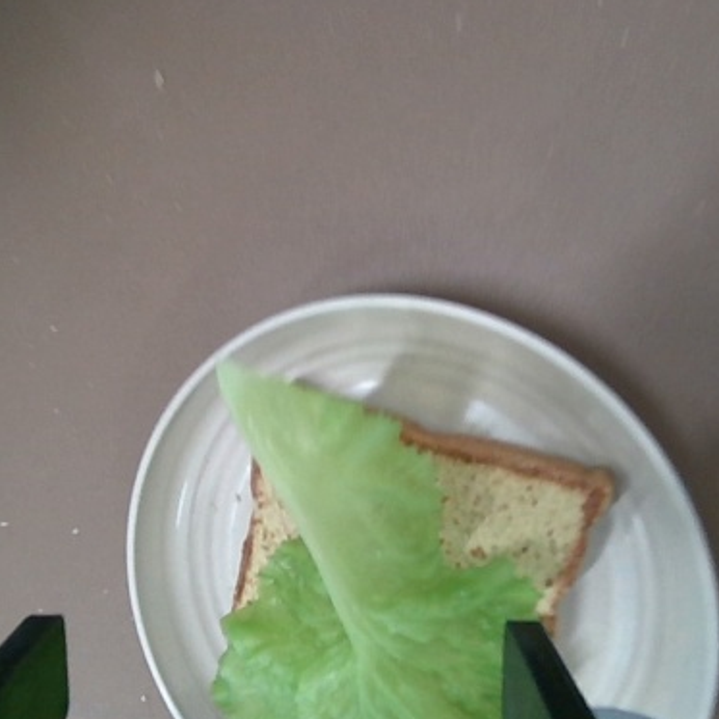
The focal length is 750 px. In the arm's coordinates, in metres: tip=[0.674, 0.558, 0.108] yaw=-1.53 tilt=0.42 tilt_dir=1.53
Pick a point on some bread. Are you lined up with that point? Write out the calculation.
Bread: pixel (523, 505)
Going straight down, the gripper lands at: (379, 559)
Error right in the image ~ 0.037 m
Error up in the image ~ 0.013 m
Image right, in the arm's axes = (cos(yaw), sin(yaw)) = (cos(-1.53), sin(-1.53)) = (0.041, -0.999)
Image up, in the arm's axes = (-sin(yaw), cos(yaw)) = (0.999, 0.041)
Move = error right * image right + error up * image up = 0.037 * (0.041, -0.999) + 0.013 * (0.999, 0.041) = (0.015, -0.036) m
Goal = tip + move = (0.674, 0.558) + (0.015, -0.036) = (0.689, 0.522) m
Distance to move = sqrt(0.015**2 + (-0.036)**2) = 0.039 m
Lined up (within 0.02 m)? 0.039 >= 0.02, so no
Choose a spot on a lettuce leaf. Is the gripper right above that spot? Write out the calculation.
Lettuce leaf: pixel (361, 662)
Going straight down, the gripper lands at: (379, 559)
Error right in the image ~ -0.005 m
Error up in the image ~ -0.032 m
Image right, in the arm's axes = (cos(yaw), sin(yaw)) = (cos(-1.53), sin(-1.53)) = (0.041, -0.999)
Image up, in the arm's axes = (-sin(yaw), cos(yaw)) = (0.999, 0.041)
Move = error right * image right + error up * image up = -0.005 * (0.041, -0.999) + (-0.032) * (0.999, 0.041) = (-0.032, 0.004) m
Goal = tip + move = (0.674, 0.558) + (-0.032, 0.004) = (0.642, 0.562) m
Distance to move = sqrt((-0.032)**2 + 0.004**2) = 0.032 m
Lined up (within 0.02 m)? 0.032 >= 0.02, so no
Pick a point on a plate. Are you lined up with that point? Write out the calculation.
Plate: pixel (442, 363)
Going straight down, the gripper lands at: (379, 559)
Error right in the image ~ 0.009 m
Error up in the image ~ 0.054 m
Image right, in the arm's axes = (cos(yaw), sin(yaw)) = (cos(-1.53), sin(-1.53)) = (0.041, -0.999)
Image up, in the arm's axes = (-sin(yaw), cos(yaw)) = (0.999, 0.041)
Move = error right * image right + error up * image up = 0.009 * (0.041, -0.999) + 0.054 * (0.999, 0.041) = (0.054, -0.007) m
Goal = tip + move = (0.674, 0.558) + (0.054, -0.007) = (0.728, 0.551) m
Distance to move = sqrt(0.054**2 + (-0.007)**2) = 0.054 m
Lined up (within 0.02 m)? 0.054 >= 0.02, so no
